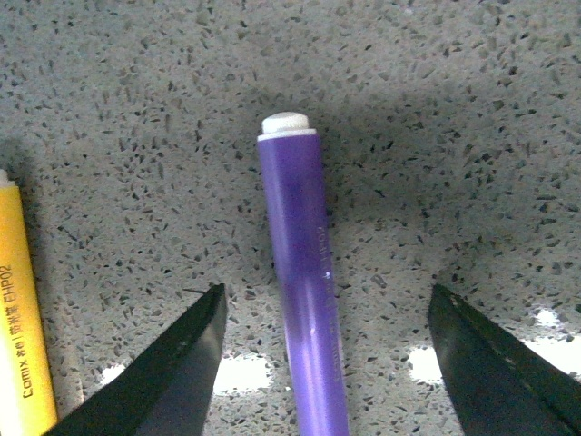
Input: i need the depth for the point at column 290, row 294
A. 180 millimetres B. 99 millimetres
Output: B.
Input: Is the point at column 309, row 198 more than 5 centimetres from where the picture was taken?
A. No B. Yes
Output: B.
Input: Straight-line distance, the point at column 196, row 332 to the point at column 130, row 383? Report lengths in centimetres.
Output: 1.7 centimetres
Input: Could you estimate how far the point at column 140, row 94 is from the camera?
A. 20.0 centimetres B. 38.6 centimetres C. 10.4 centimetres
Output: C.
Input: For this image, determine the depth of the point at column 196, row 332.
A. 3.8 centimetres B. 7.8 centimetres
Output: B.
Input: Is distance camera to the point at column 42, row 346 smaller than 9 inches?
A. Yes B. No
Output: A.
